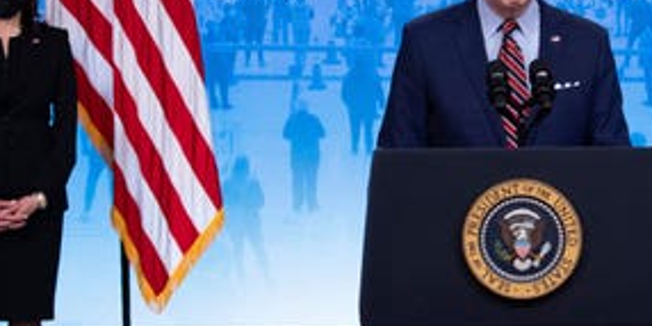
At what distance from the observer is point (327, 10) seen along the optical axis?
708 cm

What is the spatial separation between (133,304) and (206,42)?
1.00 metres

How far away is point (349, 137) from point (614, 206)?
4.37 m

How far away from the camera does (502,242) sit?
271 centimetres

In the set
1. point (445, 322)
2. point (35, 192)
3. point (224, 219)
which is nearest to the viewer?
point (445, 322)

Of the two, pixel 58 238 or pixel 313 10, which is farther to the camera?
pixel 313 10

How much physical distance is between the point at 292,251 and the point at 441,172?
438 centimetres

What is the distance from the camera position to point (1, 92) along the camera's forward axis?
588 centimetres

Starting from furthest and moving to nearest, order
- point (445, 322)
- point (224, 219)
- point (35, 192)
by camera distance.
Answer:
point (224, 219)
point (35, 192)
point (445, 322)

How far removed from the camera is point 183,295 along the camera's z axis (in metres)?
7.14

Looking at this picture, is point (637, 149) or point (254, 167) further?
point (254, 167)

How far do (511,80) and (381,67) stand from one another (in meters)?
3.91

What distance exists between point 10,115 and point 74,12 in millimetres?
691

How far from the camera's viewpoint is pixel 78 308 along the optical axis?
714 cm

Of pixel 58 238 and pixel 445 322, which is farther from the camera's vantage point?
pixel 58 238

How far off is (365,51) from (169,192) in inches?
39.4

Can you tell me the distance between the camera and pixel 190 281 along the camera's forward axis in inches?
281

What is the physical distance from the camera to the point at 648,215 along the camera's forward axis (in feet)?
9.08

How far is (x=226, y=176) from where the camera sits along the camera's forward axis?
23.4 feet

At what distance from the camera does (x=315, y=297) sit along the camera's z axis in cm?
714

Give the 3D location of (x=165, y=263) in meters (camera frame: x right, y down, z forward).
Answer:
(-0.54, 0.34, 6.57)

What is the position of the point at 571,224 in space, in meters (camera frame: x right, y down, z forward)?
(0.35, 0.09, 2.73)

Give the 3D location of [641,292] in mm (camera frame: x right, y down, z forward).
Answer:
(448, 185, 2737)
